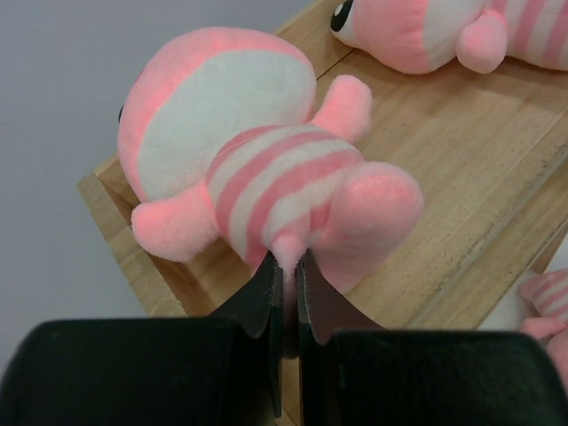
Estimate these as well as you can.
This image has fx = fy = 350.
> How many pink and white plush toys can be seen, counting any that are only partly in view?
Three
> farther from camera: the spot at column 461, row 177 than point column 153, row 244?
Yes.
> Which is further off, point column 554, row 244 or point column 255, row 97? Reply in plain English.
Of the two, point column 554, row 244 and point column 255, row 97, the farther is point column 554, row 244.
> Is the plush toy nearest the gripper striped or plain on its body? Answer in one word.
Striped
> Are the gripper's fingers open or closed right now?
Closed on the toy
